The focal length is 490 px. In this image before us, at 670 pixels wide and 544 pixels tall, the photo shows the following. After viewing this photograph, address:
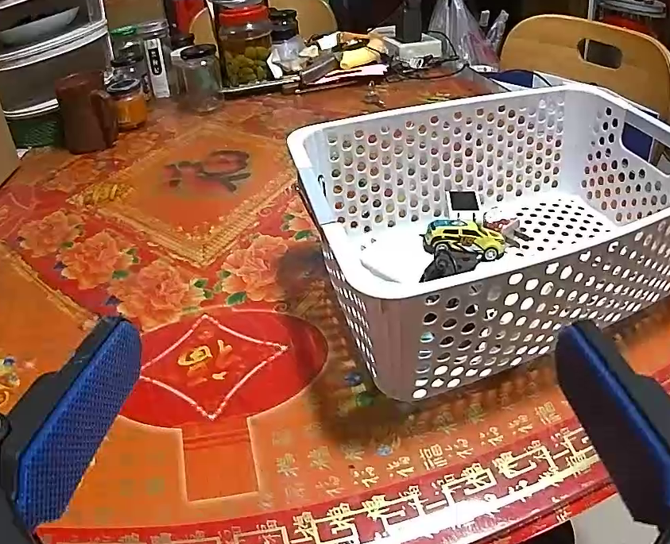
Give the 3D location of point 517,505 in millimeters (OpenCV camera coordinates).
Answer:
(107, 148, 260)

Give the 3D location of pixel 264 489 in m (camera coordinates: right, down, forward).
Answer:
(-0.044, 0.140, 0.286)

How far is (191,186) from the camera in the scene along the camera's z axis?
58.2cm

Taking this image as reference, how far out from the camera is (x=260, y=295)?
42.6 cm

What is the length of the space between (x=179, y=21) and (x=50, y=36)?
572mm

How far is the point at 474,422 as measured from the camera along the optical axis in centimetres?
31.0

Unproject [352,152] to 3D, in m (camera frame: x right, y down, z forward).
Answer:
(0.015, -0.100, 0.403)

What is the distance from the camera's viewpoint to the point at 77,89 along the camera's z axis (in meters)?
0.625

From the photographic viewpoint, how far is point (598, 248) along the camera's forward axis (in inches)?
9.71

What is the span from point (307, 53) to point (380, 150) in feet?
1.688

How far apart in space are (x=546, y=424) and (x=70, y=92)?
2.402 ft

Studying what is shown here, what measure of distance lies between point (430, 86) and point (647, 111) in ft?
1.273

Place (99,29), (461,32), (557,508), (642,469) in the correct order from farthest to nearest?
(461,32), (99,29), (557,508), (642,469)

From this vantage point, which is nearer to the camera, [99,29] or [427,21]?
[99,29]

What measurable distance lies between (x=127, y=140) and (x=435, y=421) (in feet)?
2.084

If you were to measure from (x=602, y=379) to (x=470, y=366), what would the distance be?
0.697ft

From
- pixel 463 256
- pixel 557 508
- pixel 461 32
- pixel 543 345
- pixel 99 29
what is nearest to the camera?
pixel 557 508

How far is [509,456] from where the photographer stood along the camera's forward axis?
286mm

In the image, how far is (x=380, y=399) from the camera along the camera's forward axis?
1.095 feet

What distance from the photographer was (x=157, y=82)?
0.796 meters

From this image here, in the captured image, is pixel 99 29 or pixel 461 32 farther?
pixel 461 32

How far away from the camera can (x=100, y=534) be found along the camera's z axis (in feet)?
0.837

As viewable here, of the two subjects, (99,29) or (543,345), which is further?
(99,29)
